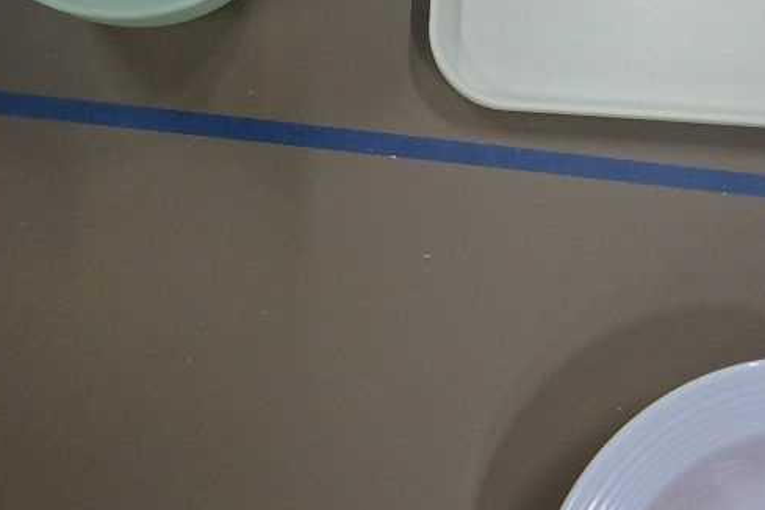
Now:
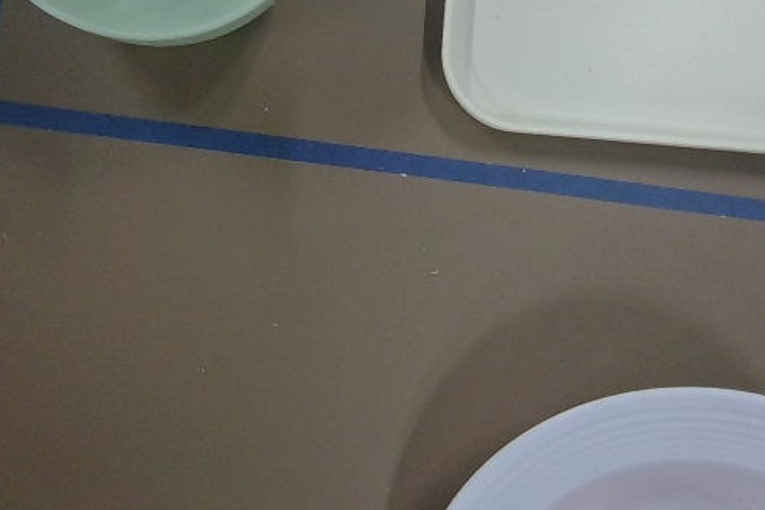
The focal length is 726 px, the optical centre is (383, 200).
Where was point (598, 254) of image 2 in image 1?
[596, 234]
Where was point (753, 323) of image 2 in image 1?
[758, 302]
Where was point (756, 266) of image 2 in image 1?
[760, 244]
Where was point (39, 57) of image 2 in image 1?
[20, 44]
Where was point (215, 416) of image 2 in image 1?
[204, 408]
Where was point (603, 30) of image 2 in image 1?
[595, 4]
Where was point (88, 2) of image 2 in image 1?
out of view
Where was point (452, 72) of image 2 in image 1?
[441, 50]
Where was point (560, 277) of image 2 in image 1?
[557, 259]
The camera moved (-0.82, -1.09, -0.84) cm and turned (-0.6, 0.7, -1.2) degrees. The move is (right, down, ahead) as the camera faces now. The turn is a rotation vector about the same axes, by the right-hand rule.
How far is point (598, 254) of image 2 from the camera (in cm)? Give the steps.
Match in image 1: (596, 234)
Lens distortion: small
With the camera's turn undone = (596, 234) rotated by (0.6, -0.7, 1.2) degrees = (586, 231)
Disparity in y = 231 - 254 = -23 px
Pixels from centre = 231 - 200 = 31 px
Depth = (focal length · move down - pixels from centre · move ahead) / disparity = (726 · (-1.09) - 31 · (-0.84)) / (-23) = (-791.34 - (-26.04)) / (-23) = -765.3 / (-23) = 33.3 cm
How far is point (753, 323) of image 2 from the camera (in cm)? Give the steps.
Match in image 1: (758, 302)
Lens distortion: small
With the camera's turn undone = (758, 302) rotated by (0.6, -0.7, 1.2) degrees = (744, 301)
Disparity in y = 301 - 323 = -22 px
Pixels from centre = 301 - 200 = 101 px
Depth = (focal length · move down - pixels from centre · move ahead) / disparity = (726 · (-1.09) - 101 · (-0.84)) / (-22) = (-791.34 - (-84.84)) / (-22) = -706.5 / (-22) = 32.1 cm
